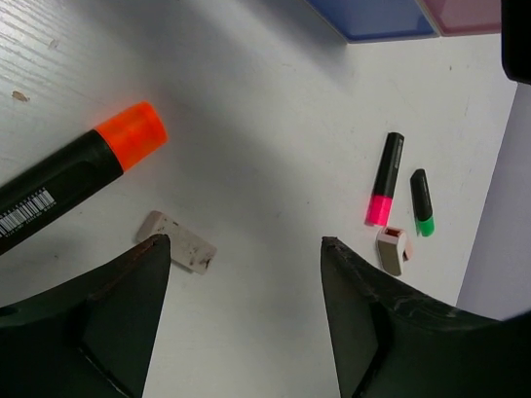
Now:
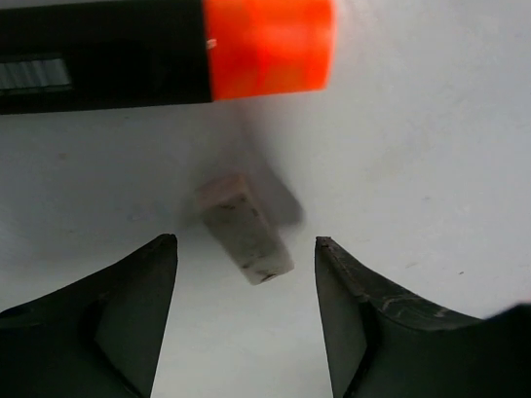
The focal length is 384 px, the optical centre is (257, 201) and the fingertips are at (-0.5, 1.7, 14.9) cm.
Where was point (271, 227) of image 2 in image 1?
[189, 230]
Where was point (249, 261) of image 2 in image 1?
[191, 258]
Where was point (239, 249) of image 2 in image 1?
[181, 252]
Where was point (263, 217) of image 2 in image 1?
[182, 225]
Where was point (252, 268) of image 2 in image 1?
[195, 261]
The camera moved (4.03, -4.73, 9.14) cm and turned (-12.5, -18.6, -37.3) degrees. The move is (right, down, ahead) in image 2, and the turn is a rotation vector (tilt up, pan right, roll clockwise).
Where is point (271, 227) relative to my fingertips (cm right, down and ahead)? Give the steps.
In image 1: (189, 230)
Lens distortion: small
With the camera's turn undone = (189, 230) rotated by (12.5, 18.6, 37.3) degrees = (330, 143)
Shift in y = 143 - 227 = -84 px
Pixels from centre = 143 - 201 = -58 px
Depth = (focal length * move down - pixels from centre * move ahead) / shift = (384 * (-4.73) - (-58) * 9.14) / (-84) = (-1816.32 - (-530.12)) / (-84) = -1286.2 / (-84) = 15.3 cm
Right of the camera = (x - centre x) * depth / focal length = (271 - 257) * 15.3 / 384 = 0.6 cm
Down from the camera = (y - centre y) * depth / focal length = (227 - 201) * 15.3 / 384 = 1.0 cm
Offset = (right, down, depth) - fingertips = (0.6, 1.0, 15.3) - (-0.5, 1.7, 14.9) = (1.1, -0.7, 0.4) cm
Between the fingers? maybe
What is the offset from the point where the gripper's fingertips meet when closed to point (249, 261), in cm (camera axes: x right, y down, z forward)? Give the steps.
In image 1: (191, 258)
Lens distortion: small
With the camera's turn undone = (191, 258) rotated by (12.5, 18.6, 37.3) degrees = (314, 167)
Shift in y = 167 - 261 = -94 px
Pixels from centre = 167 - 201 = -34 px
Depth = (focal length * move down - pixels from centre * move ahead) / shift = (384 * (-4.73) - (-34) * 9.14) / (-94) = (-1816.32 - (-310.76)) / (-94) = -1505.56 / (-94) = 16.0 cm
Right of the camera = (x - centre x) * depth / focal length = (249 - 257) * 16.0 / 384 = -0.3 cm
Down from the camera = (y - centre y) * depth / focal length = (261 - 201) * 16.0 / 384 = 2.5 cm
Offset = (right, down, depth) - fingertips = (-0.3, 2.5, 16.0) - (-0.5, 1.7, 14.9) = (0.2, 0.8, 1.1) cm
Between the fingers? maybe
